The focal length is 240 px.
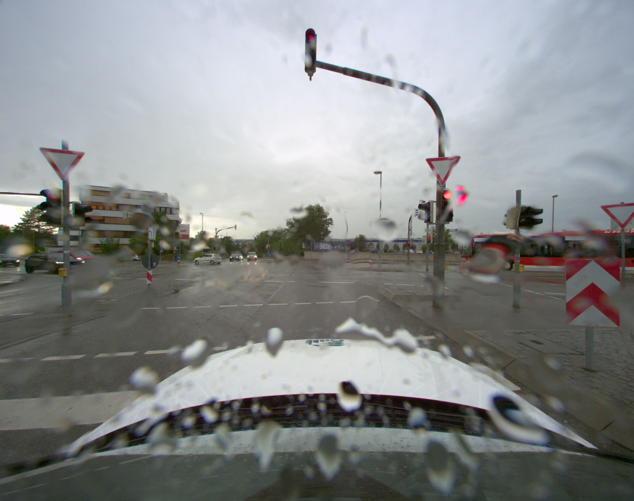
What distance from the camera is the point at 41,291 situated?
10621 millimetres

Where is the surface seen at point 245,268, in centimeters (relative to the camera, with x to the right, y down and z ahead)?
(-733, 189, 2298)

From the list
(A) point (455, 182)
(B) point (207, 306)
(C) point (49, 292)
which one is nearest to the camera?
(A) point (455, 182)

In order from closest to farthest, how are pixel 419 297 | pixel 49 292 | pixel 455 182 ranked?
pixel 455 182
pixel 419 297
pixel 49 292

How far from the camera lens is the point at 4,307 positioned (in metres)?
7.16

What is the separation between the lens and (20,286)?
1205 centimetres

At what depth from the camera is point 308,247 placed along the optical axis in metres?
49.1

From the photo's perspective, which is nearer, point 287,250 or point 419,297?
point 419,297

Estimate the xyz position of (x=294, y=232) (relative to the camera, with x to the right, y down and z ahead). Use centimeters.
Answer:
(-668, -401, 5861)

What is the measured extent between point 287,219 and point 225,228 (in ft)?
62.2

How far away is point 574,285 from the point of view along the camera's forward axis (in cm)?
274

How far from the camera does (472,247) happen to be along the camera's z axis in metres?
19.9

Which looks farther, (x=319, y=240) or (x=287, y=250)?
(x=287, y=250)

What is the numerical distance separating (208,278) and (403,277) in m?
12.1

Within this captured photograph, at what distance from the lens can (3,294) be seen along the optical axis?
32.5 ft

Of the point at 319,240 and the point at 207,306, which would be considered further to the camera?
the point at 319,240

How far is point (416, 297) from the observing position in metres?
7.42

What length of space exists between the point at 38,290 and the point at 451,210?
17075 millimetres

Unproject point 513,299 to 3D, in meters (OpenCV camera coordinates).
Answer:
(2.42, 0.63, 3.00)

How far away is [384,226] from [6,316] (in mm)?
19297

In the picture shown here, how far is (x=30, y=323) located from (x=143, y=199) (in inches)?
2625

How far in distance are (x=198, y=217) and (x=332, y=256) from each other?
2313cm

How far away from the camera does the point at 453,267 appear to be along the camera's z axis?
914 inches
